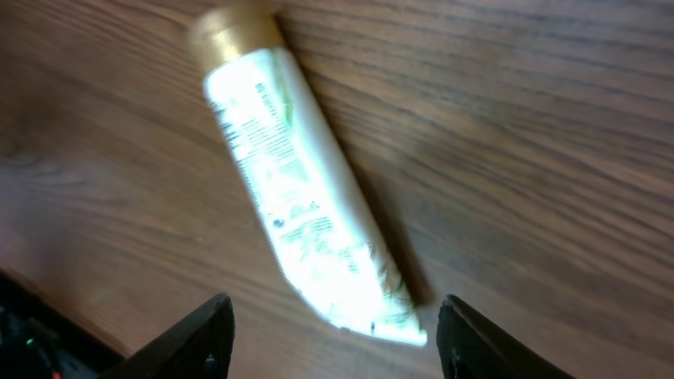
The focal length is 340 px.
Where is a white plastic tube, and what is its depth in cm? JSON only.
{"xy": [323, 235], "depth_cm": 18.6}
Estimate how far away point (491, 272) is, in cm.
19.5
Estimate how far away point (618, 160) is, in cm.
15.7
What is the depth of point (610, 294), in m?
0.175
